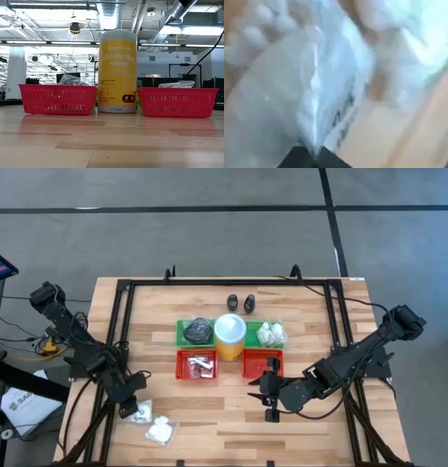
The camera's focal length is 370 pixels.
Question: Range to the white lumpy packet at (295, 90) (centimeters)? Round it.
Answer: 11

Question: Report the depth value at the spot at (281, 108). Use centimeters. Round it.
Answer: 11

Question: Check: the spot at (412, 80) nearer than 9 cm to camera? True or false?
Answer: False.

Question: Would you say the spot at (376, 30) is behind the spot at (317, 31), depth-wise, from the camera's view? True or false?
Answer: True.

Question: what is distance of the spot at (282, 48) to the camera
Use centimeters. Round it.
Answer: 11

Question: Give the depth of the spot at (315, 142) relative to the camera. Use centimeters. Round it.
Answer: 11

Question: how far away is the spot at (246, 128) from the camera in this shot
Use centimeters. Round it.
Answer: 11

